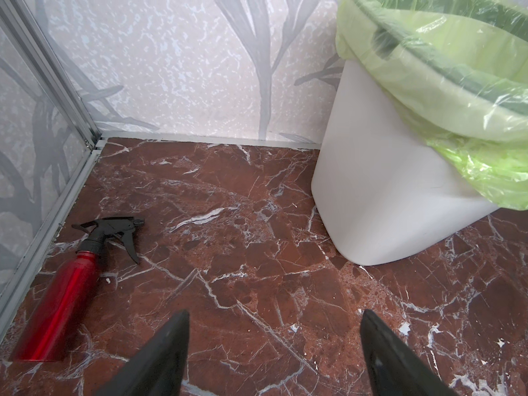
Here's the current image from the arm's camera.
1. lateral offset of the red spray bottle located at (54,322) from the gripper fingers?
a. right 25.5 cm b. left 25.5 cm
b. left 25.5 cm
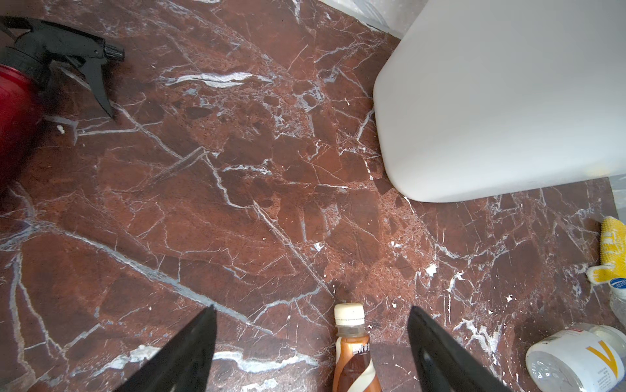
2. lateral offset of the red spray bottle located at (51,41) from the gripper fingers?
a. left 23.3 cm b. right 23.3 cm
a. left 23.3 cm
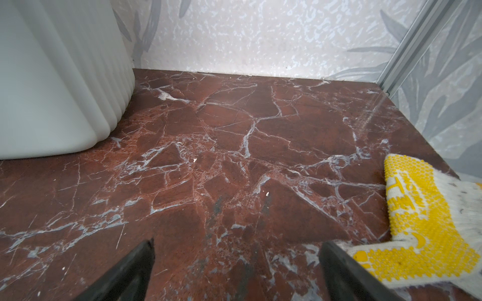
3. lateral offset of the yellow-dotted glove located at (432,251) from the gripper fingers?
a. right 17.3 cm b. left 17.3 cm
a. right 17.3 cm
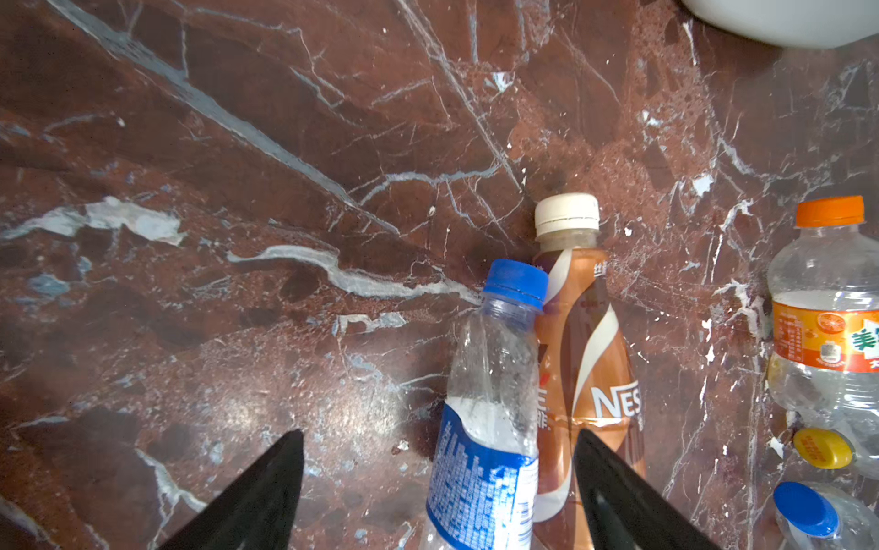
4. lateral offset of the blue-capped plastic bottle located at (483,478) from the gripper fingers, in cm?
Right 1.9 cm
